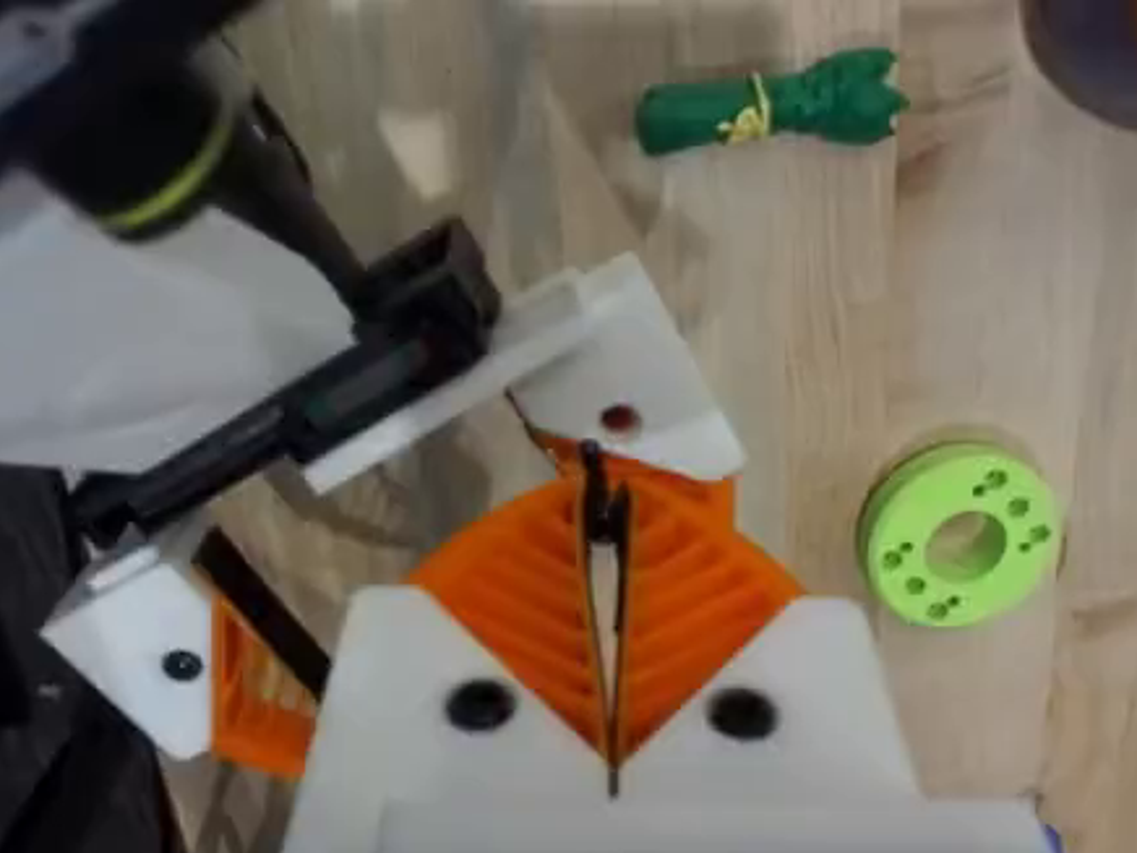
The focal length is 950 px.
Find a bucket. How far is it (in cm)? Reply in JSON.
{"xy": [1112, 50], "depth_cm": 32.4}
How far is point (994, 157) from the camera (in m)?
0.388
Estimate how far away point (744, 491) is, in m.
0.437
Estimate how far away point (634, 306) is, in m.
0.207
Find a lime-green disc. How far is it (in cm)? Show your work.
Position in the image: (960, 525)
Edge pixels: (870, 578), (1047, 489)
Size in pixels = sqrt((1047 - 870)**2 + (578 - 489)**2) = 198 px
Physical size ~ 8.7 cm
Distance from the camera = focal length * physical size / size in pixels = 950 * 8.7 / 198 = 41.7 cm
